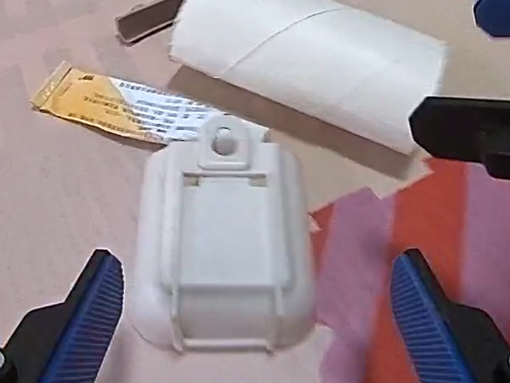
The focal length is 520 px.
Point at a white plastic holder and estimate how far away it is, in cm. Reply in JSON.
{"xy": [224, 246], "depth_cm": 13.8}
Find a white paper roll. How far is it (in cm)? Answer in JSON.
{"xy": [312, 62], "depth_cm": 17.8}
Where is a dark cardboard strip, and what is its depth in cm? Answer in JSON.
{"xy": [153, 20], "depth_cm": 22.2}
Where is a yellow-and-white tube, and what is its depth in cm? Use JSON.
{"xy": [128, 108], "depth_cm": 18.8}
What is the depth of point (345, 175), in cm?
18.3
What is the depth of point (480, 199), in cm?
18.0
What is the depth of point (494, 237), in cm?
17.0
